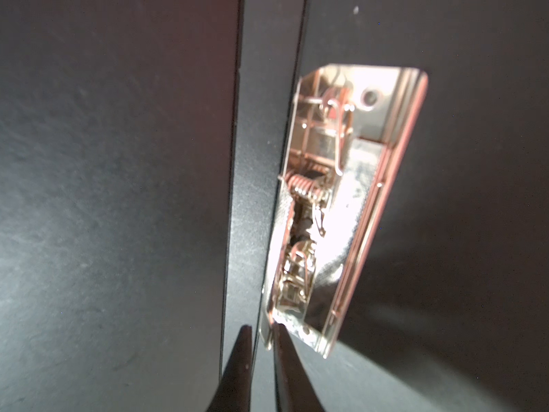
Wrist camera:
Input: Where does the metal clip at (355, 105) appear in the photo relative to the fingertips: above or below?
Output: above
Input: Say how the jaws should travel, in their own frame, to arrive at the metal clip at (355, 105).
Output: right: 3 cm, up: 8 cm and forward: 1 cm
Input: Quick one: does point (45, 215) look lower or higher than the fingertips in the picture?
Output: higher
